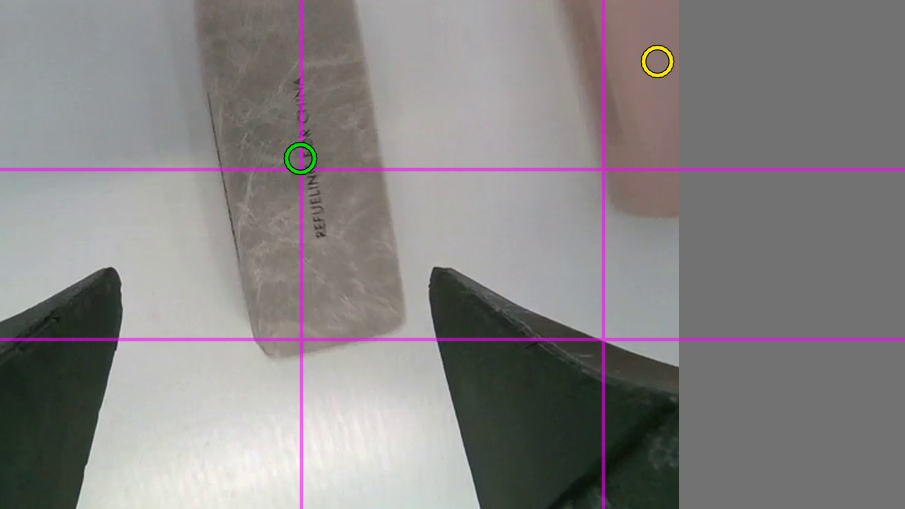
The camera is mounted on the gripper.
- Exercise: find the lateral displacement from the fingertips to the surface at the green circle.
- Right 0.9 cm
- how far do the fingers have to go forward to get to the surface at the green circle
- About 7.4 cm
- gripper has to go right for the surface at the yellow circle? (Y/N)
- Y
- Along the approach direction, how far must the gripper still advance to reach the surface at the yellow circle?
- About 13.6 cm
